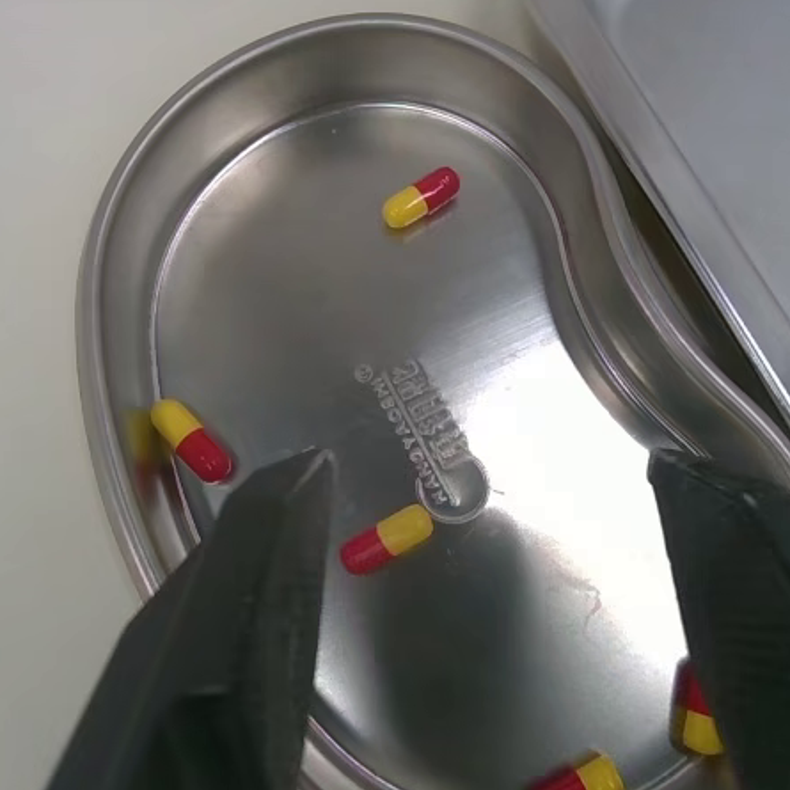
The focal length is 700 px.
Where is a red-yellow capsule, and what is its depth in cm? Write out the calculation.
Pixel: (405, 529)
Edge pixels: (345, 564), (428, 516)
Size in the image = sqrt((428 - 345)^2 + (564 - 516)^2) = 96 px
Actual size ≈ 2.0 cm
Distance = focal length * actual size / size in the image = 700 * 2.0 / 96 = 14.6 cm
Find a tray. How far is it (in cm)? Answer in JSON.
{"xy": [251, 292], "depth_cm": 16.6}
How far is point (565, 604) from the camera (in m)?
0.14
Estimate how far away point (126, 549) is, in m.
0.14
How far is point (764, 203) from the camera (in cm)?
16.7
